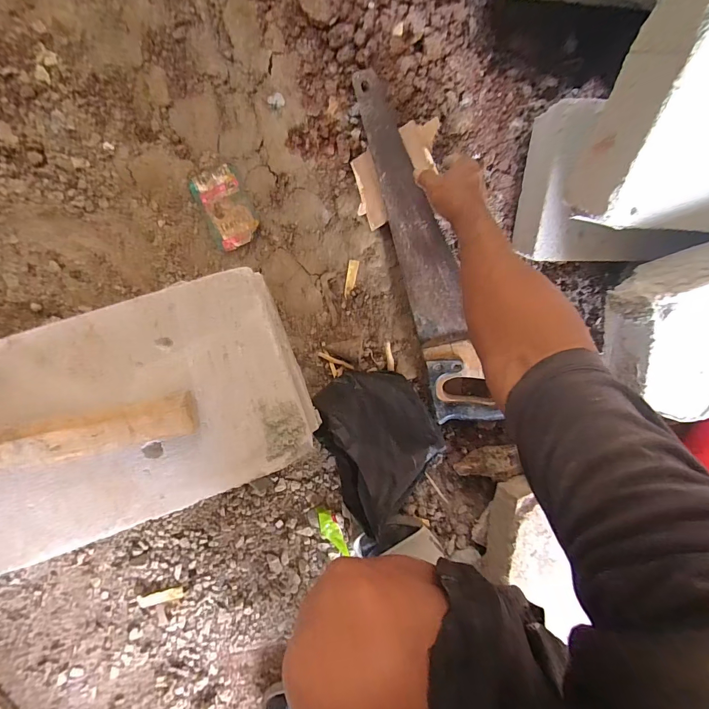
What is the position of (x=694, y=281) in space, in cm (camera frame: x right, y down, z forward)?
(33.9, -7.3, 37.6)

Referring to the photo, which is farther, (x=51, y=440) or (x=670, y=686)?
(x=51, y=440)

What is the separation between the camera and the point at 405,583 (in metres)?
0.307

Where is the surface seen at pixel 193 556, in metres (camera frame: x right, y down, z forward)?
(-0.245, 0.308, 0.576)

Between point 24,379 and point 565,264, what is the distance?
717mm

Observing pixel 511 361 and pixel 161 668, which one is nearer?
pixel 511 361

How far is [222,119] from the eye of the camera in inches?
21.65

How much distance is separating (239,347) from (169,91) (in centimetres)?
43.7

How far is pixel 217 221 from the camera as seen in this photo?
56.0 centimetres

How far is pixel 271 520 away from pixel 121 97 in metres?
0.665

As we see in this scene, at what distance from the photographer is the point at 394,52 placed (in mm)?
507

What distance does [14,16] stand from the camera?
526 mm

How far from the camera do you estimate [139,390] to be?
34.4 cm

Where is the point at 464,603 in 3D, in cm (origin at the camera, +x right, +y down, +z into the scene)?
(8.5, 19.1, 29.0)

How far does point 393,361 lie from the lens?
0.588 metres

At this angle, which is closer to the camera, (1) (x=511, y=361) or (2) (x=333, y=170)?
(1) (x=511, y=361)

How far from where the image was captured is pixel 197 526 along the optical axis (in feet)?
1.889

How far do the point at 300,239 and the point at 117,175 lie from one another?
0.904 ft

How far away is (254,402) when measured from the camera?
0.362 metres

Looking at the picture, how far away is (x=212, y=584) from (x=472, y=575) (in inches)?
17.33

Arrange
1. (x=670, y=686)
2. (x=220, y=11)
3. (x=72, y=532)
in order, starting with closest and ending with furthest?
(x=670, y=686) < (x=72, y=532) < (x=220, y=11)

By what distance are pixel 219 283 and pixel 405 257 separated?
289mm

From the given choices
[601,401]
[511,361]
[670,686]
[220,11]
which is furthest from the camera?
[220,11]
